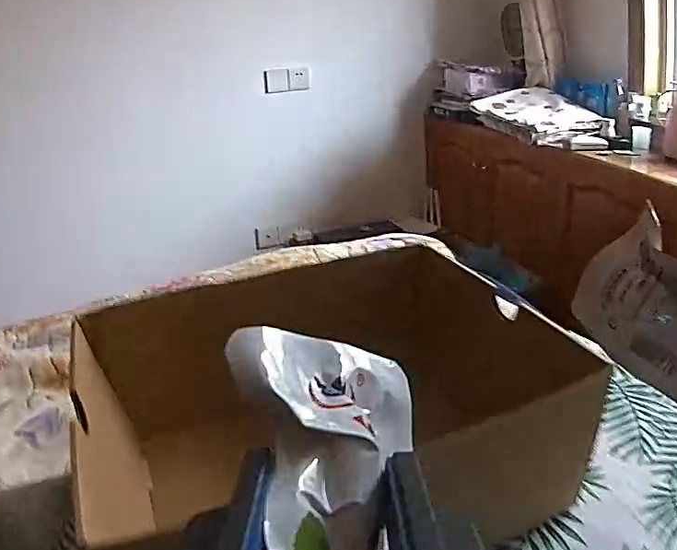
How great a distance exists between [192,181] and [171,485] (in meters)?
1.761

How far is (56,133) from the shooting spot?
175.8 cm

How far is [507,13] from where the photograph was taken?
2.233 meters

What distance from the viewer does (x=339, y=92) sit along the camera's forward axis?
2.156 meters

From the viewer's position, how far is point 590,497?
369 millimetres

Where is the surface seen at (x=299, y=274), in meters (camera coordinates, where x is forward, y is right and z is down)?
(0.464, -0.032, -0.001)

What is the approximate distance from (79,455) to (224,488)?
0.165 meters

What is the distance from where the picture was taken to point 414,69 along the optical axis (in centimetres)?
224.5

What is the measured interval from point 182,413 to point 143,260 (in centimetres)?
171.9

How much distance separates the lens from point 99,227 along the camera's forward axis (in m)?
1.945

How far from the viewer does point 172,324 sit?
1.425 ft

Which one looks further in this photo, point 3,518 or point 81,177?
point 81,177

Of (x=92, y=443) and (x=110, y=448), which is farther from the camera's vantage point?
(x=110, y=448)

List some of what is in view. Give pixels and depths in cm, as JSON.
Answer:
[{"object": "crumpled white-and-red foil snack pouch", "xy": [324, 408], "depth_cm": 12.3}]

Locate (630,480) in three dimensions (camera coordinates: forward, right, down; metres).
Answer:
(0.381, 0.230, 0.157)

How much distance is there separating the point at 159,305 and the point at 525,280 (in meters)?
1.641

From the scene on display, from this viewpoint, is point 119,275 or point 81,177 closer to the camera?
point 81,177

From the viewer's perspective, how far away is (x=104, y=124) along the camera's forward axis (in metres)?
1.827
